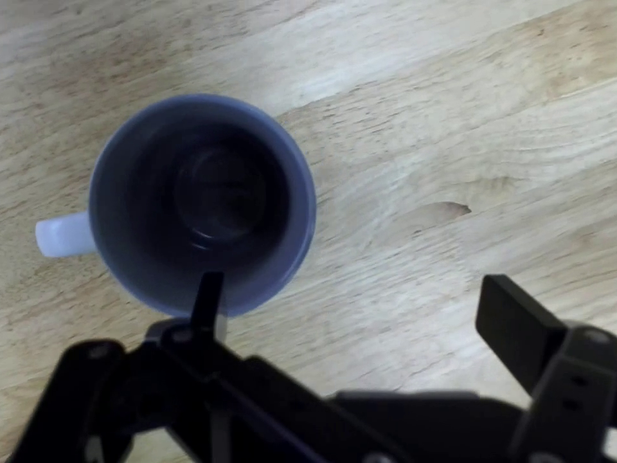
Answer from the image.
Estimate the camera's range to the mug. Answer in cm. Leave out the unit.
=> 29.2
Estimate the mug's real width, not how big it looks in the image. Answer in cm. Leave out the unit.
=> 8.3
